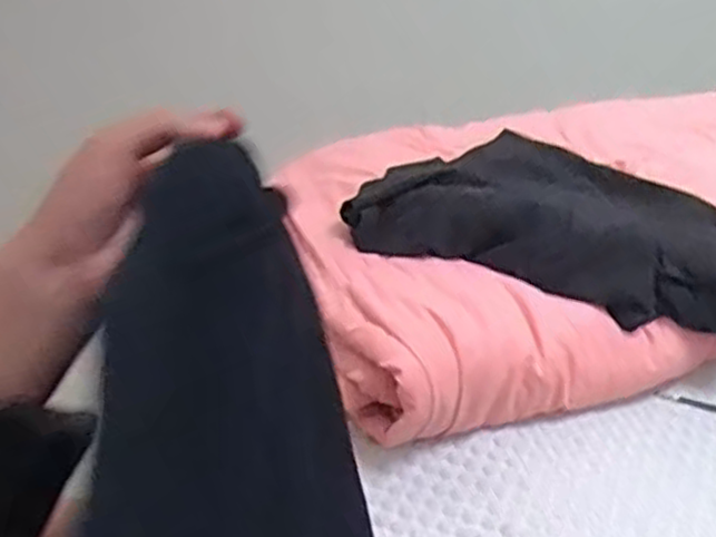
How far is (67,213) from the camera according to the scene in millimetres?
379

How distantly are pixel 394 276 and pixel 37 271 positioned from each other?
20.38 inches

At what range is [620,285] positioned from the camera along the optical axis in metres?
0.814

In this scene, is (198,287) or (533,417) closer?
(198,287)

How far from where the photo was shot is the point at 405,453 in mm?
790

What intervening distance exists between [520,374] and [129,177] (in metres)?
0.478

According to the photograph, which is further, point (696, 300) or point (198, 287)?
point (696, 300)

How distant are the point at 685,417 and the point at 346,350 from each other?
13.74 inches

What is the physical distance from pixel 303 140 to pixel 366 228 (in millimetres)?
418

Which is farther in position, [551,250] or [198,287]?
[551,250]

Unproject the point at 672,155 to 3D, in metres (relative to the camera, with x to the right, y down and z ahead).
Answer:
(0.403, -0.145, 1.030)

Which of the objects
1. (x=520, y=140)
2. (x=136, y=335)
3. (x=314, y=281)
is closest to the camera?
(x=136, y=335)

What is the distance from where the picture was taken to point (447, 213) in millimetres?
901

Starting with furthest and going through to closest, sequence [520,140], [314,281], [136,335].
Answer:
[520,140], [314,281], [136,335]

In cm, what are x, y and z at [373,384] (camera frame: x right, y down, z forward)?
(1.5, 10.6, 76.0)

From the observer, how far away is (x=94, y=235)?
39.1 centimetres

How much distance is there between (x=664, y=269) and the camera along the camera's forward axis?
79.3 cm

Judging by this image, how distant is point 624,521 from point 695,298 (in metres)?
0.234

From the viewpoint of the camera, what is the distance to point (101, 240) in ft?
1.292

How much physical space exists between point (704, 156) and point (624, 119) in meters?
0.169

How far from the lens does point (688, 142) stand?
104.6 cm

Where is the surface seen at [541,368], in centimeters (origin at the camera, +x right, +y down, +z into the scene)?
(17.5, 9.5, 77.8)

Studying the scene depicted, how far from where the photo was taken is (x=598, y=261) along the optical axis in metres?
0.823
